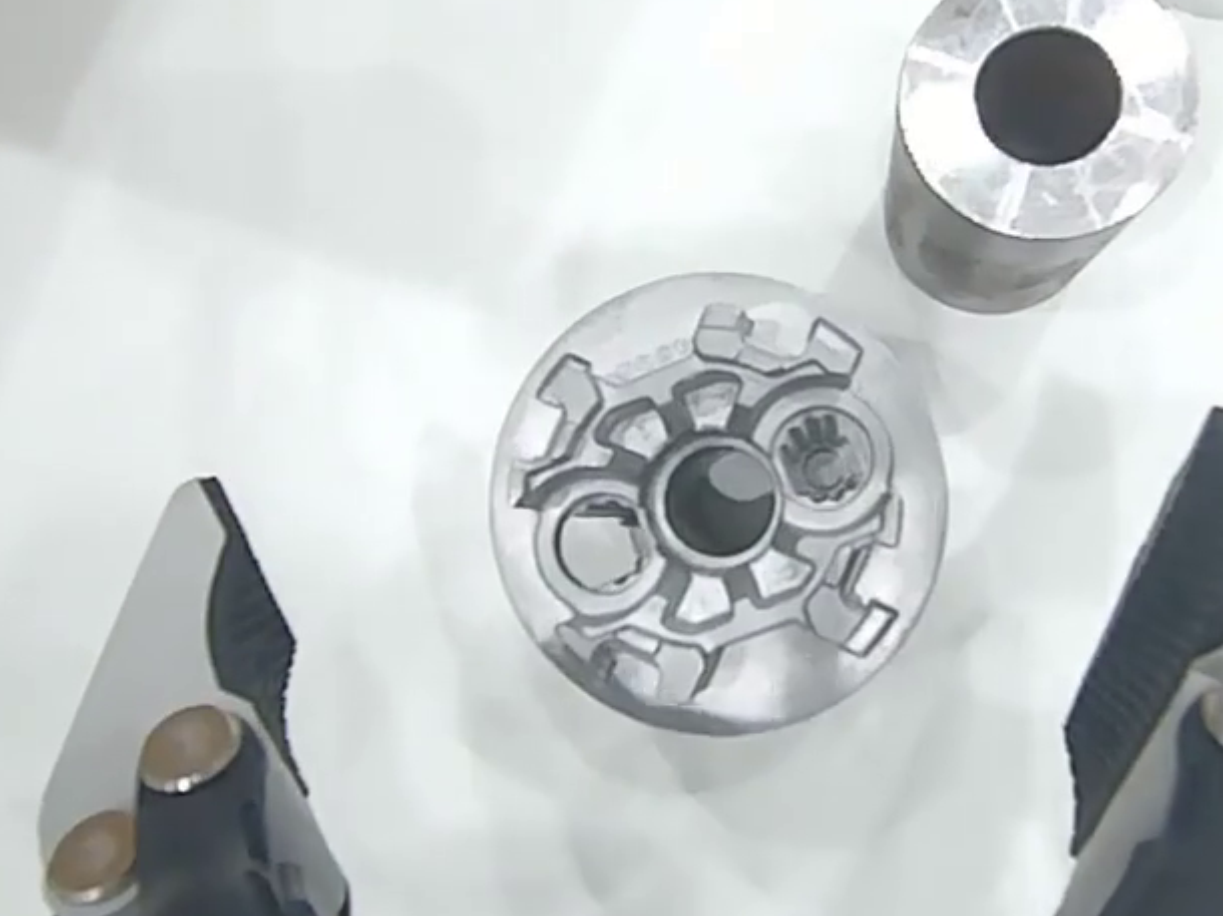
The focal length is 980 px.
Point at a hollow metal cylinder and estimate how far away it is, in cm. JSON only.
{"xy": [1045, 87], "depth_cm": 12.5}
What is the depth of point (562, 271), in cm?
19.0
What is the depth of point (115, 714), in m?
0.082
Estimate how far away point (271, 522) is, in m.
0.194
